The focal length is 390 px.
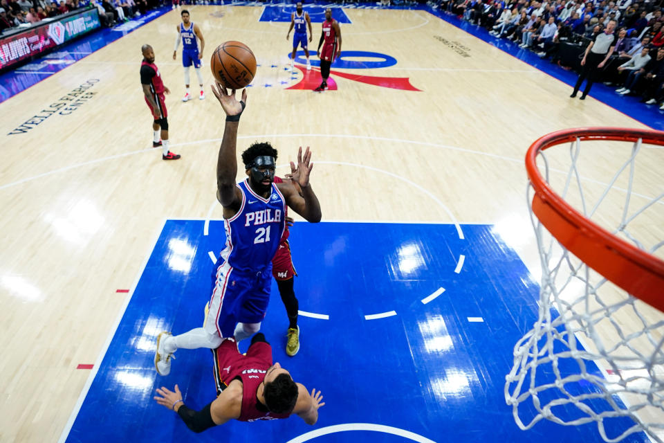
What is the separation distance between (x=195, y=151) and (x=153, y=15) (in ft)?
47.7

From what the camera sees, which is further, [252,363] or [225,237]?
[225,237]

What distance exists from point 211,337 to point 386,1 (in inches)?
981

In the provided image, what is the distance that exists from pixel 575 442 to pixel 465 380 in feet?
2.92

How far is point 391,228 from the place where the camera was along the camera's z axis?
17.3 ft

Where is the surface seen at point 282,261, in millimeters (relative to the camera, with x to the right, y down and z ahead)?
(-429, 351, 3422)

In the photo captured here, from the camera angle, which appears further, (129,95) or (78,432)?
(129,95)

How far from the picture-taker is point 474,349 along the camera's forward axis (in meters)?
3.78

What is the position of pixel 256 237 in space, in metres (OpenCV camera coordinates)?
(-0.55, 0.12, 2.84)

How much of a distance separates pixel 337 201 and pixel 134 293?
9.53 feet

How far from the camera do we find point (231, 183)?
2531 millimetres

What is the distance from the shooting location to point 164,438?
3.00 m

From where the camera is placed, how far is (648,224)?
553cm

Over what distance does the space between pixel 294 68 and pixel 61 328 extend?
9.59 metres

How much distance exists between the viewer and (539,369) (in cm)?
362

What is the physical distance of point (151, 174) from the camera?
6.20m

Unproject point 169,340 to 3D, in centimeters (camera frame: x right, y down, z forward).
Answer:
(-130, 95, 314)

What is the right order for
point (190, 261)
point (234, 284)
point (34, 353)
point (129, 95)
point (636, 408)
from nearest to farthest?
point (636, 408) < point (234, 284) < point (34, 353) < point (190, 261) < point (129, 95)

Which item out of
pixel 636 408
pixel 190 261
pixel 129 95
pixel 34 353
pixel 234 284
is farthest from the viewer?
pixel 129 95

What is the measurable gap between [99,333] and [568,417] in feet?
13.8

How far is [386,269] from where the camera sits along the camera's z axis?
4.62m

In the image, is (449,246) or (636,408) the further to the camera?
(449,246)

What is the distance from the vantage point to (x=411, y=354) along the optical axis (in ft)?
12.2
